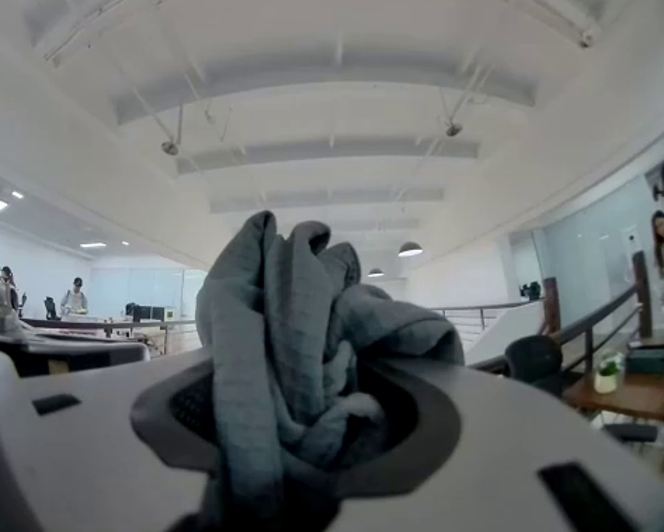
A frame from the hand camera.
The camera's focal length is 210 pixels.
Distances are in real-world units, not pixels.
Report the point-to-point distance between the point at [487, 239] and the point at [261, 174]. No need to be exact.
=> 15 ft
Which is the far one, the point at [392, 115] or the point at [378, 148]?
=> the point at [378, 148]
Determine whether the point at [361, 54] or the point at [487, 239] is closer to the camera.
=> the point at [361, 54]
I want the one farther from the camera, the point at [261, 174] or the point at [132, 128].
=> the point at [261, 174]
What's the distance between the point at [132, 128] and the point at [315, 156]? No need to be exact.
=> 9 ft
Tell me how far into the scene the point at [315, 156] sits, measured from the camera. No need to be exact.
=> 10 ft
